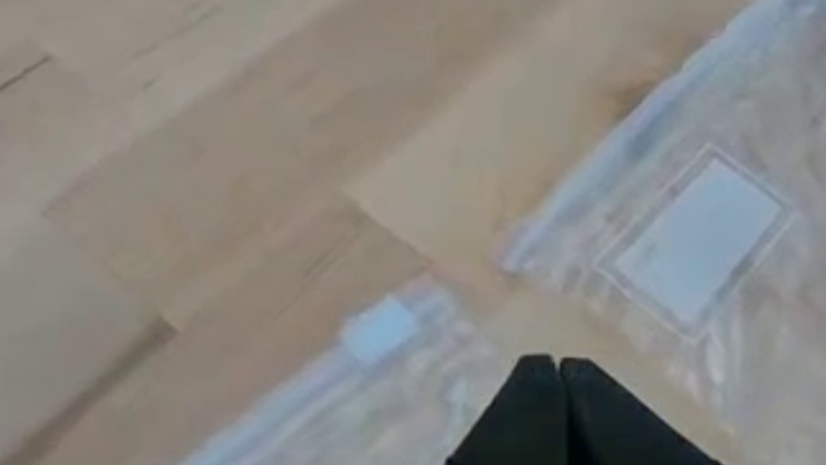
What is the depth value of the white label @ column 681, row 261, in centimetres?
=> About 19.0 cm.
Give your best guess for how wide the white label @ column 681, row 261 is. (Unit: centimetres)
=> About 2.3 cm.
